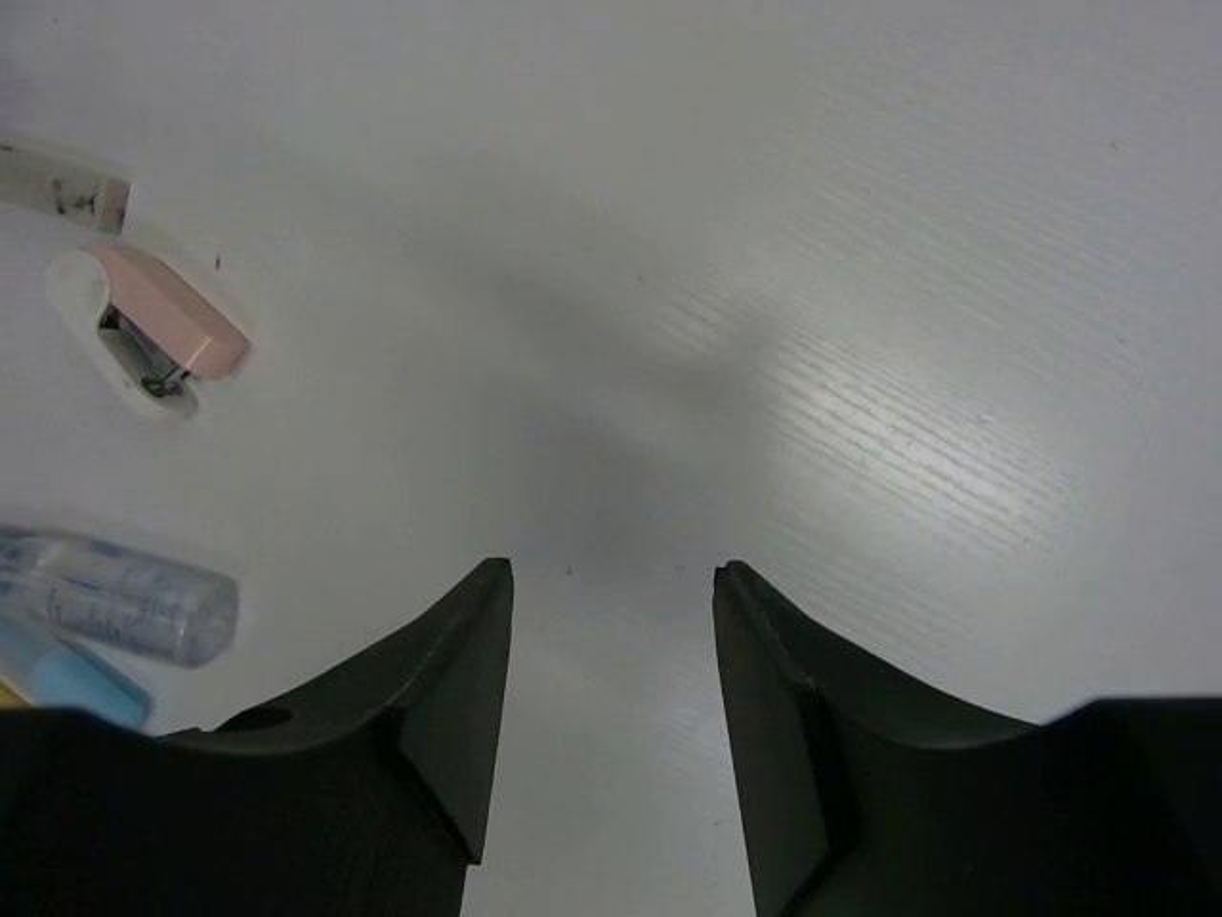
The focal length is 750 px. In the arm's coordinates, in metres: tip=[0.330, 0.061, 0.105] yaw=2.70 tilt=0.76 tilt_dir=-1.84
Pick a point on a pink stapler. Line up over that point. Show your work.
Pink stapler: pixel (149, 333)
Where the gripper would land: (668, 492)
Offset right in the image ≈ -0.180 m
Offset up in the image ≈ 0.056 m
Image right, in the arm's axes = (cos(yaw), sin(yaw)) = (cos(2.70), sin(2.70)) = (-0.904, 0.427)
Image up, in the arm's axes = (-sin(yaw), cos(yaw)) = (-0.427, -0.904)
Move = offset right × image right + offset up × image up = -0.180 × (-0.904, 0.427) + 0.056 × (-0.427, -0.904) = (0.139, -0.127) m
Target = tip + move = (0.330, 0.061) + (0.139, -0.127) = (0.469, -0.066) m
Distance to move = √(0.139² + (-0.127)²) = 0.188 m
Lined up to begin with (within 0.02 m)? 0.188 ≥ 0.02, so no
